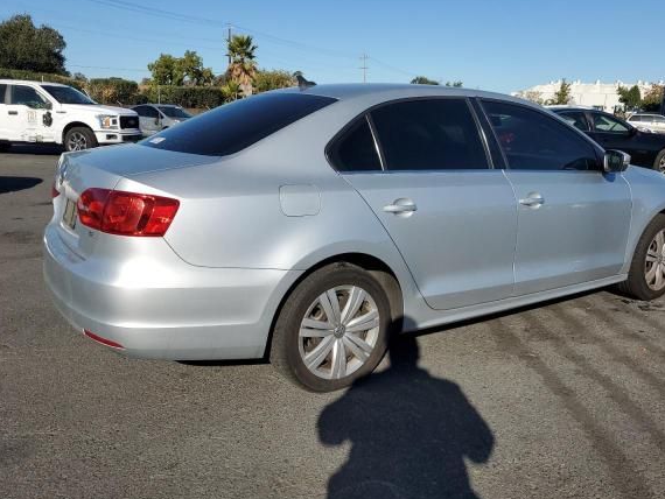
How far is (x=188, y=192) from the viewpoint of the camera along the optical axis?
295 centimetres

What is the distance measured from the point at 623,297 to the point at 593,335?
3.61 feet

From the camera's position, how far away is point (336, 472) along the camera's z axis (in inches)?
109

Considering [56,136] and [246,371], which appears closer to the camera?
[246,371]

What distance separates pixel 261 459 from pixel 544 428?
1418mm

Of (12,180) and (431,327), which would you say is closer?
(431,327)

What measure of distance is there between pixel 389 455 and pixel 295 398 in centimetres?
73

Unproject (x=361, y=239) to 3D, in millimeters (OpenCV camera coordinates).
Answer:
(151, -52, 3340)

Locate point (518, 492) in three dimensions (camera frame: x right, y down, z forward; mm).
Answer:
(779, 1018, 2641)

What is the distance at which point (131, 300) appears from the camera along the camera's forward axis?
290 cm

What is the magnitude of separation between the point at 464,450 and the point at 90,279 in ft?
6.36

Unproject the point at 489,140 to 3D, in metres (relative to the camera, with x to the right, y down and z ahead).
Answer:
(1.02, -0.71, 4.10)

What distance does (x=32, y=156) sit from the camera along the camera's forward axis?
1706cm

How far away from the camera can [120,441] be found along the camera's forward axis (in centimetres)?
295

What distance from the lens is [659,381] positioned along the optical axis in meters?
3.74

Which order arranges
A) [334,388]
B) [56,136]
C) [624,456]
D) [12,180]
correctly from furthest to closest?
[56,136], [12,180], [334,388], [624,456]

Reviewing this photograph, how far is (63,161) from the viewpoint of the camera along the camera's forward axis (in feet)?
12.3

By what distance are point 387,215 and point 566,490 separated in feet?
5.27

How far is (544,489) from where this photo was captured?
2669 millimetres

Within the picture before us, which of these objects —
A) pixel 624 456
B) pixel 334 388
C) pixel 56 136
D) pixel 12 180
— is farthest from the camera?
pixel 56 136

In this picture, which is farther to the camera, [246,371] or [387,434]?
[246,371]

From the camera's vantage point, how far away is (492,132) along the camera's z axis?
4131mm

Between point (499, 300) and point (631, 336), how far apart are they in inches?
45.6
